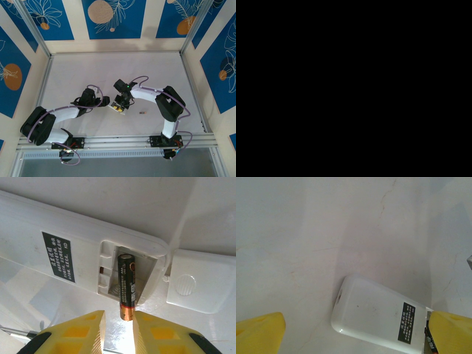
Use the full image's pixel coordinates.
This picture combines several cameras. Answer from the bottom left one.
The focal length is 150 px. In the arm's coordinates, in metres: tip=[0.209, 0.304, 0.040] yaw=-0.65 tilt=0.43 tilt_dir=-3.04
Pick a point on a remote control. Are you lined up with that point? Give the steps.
Remote control: at (55, 225)
Going straight down, the gripper lands at: (120, 314)
Offset right in the image ~ -0.038 m
Offset up in the image ~ 0.054 m
Image right, in the arm's axes = (cos(yaw), sin(yaw)) = (cos(-0.65), sin(-0.65)) = (0.796, -0.605)
Image up, in the arm's axes = (-sin(yaw), cos(yaw)) = (0.605, 0.796)
Move = offset right * image right + offset up * image up = -0.038 * (0.796, -0.605) + 0.054 * (0.605, 0.796) = (0.002, 0.066) m
Goal = tip + move = (0.209, 0.304) + (0.002, 0.066) = (0.211, 0.370) m
Distance to move = sqrt(0.002**2 + 0.066**2) = 0.066 m
Lined up (within 0.02 m)? 0.066 >= 0.02, so no
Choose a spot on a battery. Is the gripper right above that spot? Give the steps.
Battery: at (126, 284)
Going straight down, the gripper lands at: (120, 314)
Offset right in the image ~ 0.000 m
Offset up in the image ~ 0.024 m
Image right, in the arm's axes = (cos(yaw), sin(yaw)) = (cos(-0.65), sin(-0.65)) = (0.796, -0.605)
Image up, in the arm's axes = (-sin(yaw), cos(yaw)) = (0.605, 0.796)
Move = offset right * image right + offset up * image up = 0.000 * (0.796, -0.605) + 0.024 * (0.605, 0.796) = (0.015, 0.019) m
Goal = tip + move = (0.209, 0.304) + (0.015, 0.019) = (0.224, 0.323) m
Distance to move = sqrt(0.015**2 + 0.019**2) = 0.024 m
Lined up (within 0.02 m)? 0.024 >= 0.02, so no
